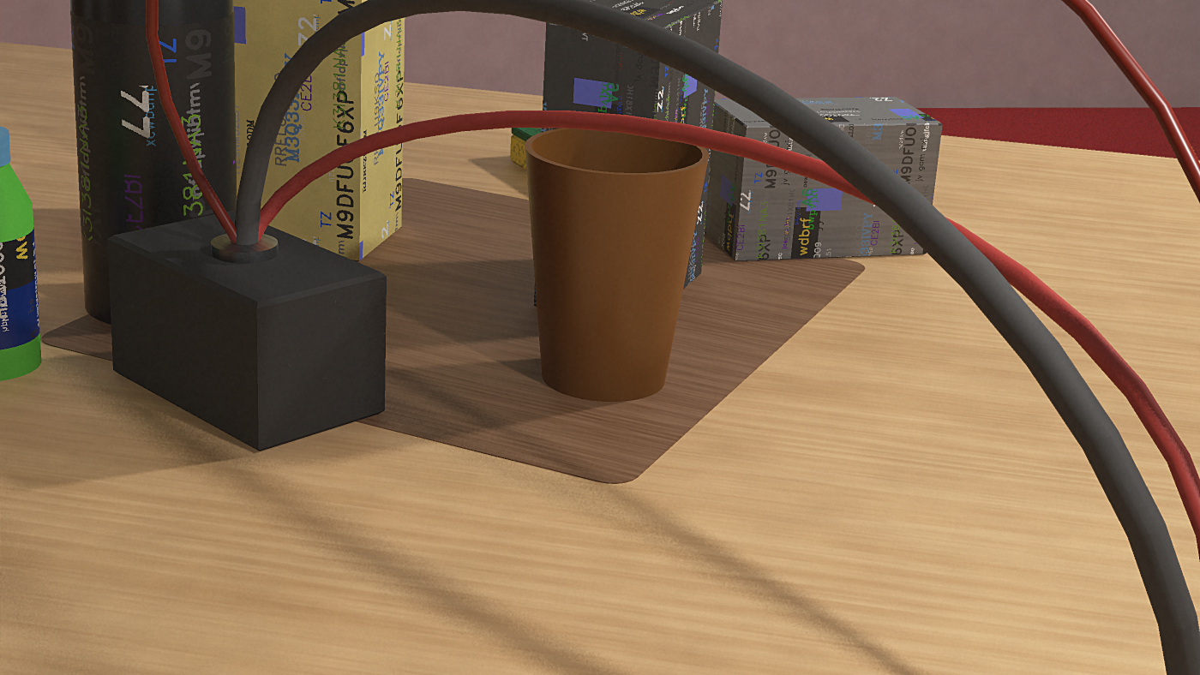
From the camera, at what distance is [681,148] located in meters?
0.856

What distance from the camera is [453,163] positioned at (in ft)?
3.969

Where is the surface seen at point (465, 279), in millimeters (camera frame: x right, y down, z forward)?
(-73, -31, 993)

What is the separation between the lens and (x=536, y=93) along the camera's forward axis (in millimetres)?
4196

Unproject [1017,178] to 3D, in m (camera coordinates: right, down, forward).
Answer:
(0.284, -0.108, 1.250)

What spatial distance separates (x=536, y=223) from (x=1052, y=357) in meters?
0.373

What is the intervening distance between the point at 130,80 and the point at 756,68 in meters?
3.526

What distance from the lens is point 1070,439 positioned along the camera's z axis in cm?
83.5

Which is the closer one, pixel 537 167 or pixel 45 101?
pixel 537 167

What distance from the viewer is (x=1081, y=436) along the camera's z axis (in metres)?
0.490

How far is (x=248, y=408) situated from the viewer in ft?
2.524

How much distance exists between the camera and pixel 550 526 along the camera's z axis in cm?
72.5

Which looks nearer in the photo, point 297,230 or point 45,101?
point 297,230

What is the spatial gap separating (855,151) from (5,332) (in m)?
0.455

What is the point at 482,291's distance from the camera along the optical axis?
97.6 cm

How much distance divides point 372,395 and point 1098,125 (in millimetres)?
3806

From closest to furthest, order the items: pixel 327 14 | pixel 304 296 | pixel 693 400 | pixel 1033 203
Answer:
1. pixel 304 296
2. pixel 693 400
3. pixel 327 14
4. pixel 1033 203

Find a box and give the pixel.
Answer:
(808, 208)
